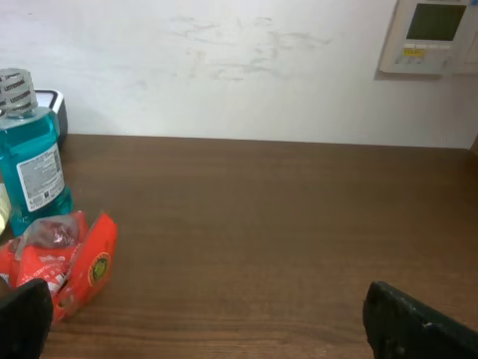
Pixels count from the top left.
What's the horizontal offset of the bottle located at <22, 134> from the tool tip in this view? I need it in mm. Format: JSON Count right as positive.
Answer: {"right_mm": -173}
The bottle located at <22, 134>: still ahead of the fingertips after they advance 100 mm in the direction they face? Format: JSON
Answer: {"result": true}
